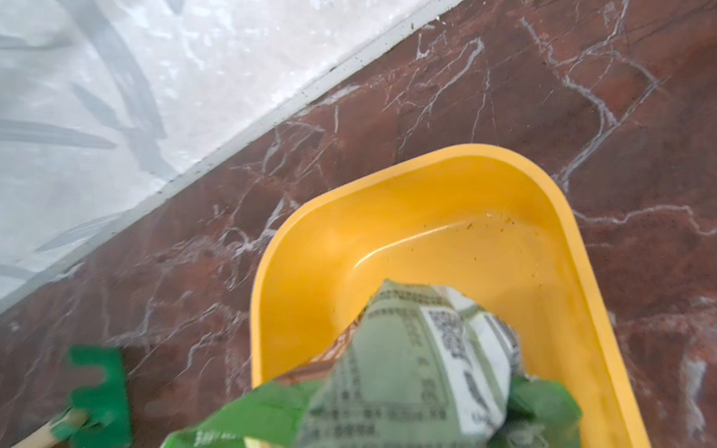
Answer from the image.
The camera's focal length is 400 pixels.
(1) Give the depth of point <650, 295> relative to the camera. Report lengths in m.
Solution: 0.184 m
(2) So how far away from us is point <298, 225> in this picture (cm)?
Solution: 22.7 cm
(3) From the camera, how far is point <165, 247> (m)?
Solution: 0.373 m
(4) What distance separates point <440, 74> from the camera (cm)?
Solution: 27.5 cm
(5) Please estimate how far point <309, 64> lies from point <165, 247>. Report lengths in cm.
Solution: 18.8 cm
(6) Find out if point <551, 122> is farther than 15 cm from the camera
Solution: yep
